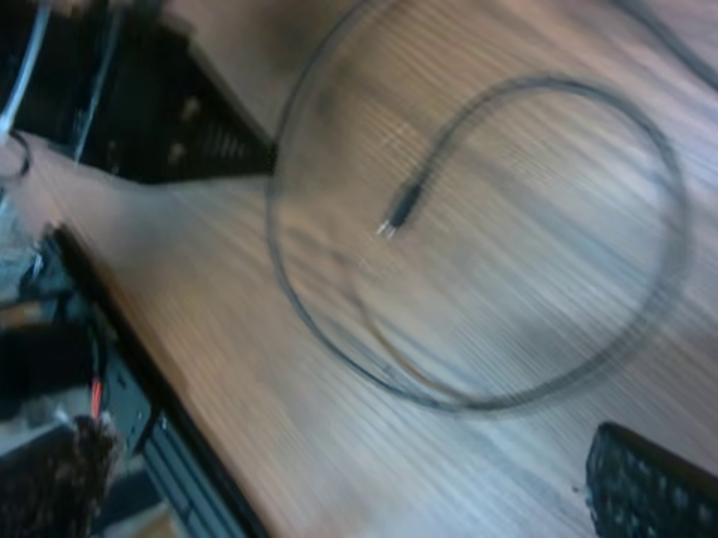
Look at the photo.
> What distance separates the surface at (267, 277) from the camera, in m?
Approximately 0.338 m
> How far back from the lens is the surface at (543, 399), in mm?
Approximately 233 mm
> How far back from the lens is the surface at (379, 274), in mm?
Approximately 285 mm
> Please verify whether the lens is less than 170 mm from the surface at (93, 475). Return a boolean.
True
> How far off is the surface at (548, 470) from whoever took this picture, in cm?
Approximately 23.3 cm
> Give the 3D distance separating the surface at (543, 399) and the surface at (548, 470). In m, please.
Approximately 0.034 m
